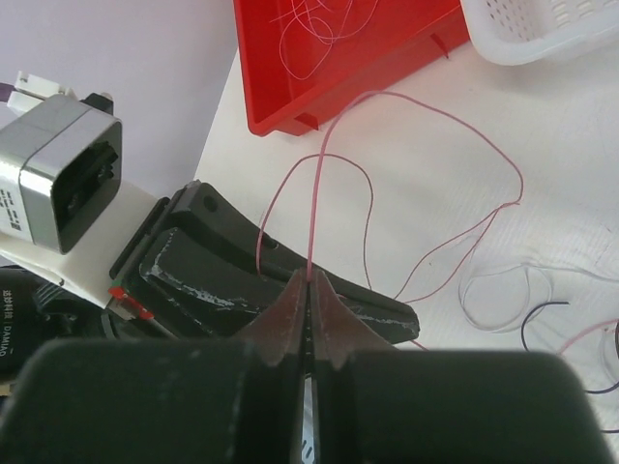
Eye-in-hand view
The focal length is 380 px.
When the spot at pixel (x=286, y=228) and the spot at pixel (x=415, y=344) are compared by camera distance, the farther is the spot at pixel (x=286, y=228).
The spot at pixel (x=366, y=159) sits 0.456 meters from the camera.
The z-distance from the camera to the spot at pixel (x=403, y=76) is 0.432 meters.
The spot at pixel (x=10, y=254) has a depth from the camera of 0.136 meters.
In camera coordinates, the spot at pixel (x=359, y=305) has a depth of 0.173 meters.
